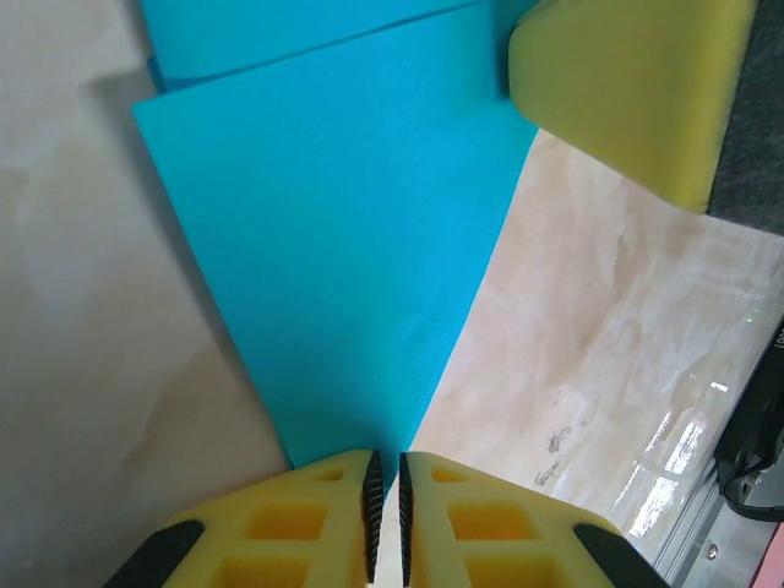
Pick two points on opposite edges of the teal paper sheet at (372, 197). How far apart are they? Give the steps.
True size ~ 6.6 cm
Edges: (329, 48), (431, 398)
Apparent size = sqrt((431 - 329)**2 + (398 - 48)**2) = 365 px
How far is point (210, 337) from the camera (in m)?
0.068
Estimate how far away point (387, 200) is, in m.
0.081
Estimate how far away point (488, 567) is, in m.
0.058
